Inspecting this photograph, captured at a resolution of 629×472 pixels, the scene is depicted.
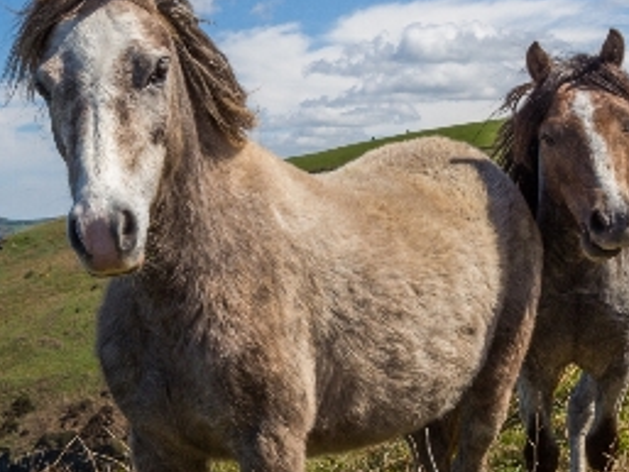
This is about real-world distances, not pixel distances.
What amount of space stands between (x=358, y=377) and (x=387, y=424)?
15.6 inches

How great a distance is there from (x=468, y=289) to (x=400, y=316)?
0.65m

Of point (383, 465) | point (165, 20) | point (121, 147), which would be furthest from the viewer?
point (383, 465)

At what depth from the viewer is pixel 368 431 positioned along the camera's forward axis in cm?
484

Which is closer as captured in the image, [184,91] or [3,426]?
[184,91]

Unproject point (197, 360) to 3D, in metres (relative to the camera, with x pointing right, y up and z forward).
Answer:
(-0.50, -0.53, 3.99)

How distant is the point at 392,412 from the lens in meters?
4.91

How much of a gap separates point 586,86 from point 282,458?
3387 mm

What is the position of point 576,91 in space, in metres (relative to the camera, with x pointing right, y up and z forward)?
(1.58, 0.88, 6.19)

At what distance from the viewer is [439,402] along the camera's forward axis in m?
5.27

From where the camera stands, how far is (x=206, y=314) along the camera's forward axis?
4007 millimetres

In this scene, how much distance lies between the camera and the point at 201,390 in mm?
3989

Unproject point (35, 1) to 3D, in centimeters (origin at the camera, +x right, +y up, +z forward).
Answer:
(-119, 101, 395)

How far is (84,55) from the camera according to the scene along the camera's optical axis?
3572mm

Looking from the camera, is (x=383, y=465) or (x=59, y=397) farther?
(x=59, y=397)

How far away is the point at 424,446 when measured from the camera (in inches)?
254

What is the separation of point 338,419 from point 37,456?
25.1 m

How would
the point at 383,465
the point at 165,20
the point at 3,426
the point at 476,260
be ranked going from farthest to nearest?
the point at 3,426
the point at 383,465
the point at 476,260
the point at 165,20

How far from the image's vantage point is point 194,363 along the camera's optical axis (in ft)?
13.1

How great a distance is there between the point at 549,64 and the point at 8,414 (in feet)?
90.6

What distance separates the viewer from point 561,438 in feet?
29.1

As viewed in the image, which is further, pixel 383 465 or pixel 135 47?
pixel 383 465

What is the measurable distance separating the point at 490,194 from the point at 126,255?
135 inches
